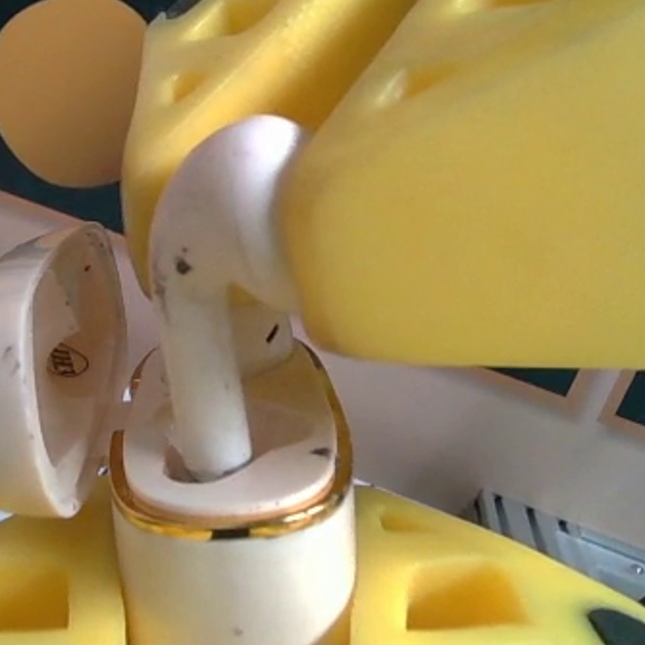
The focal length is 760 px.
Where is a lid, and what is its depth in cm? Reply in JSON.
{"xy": [20, 355], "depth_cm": 6.0}
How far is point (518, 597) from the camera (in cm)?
6.4
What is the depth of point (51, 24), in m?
0.694
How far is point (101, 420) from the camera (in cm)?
8.1
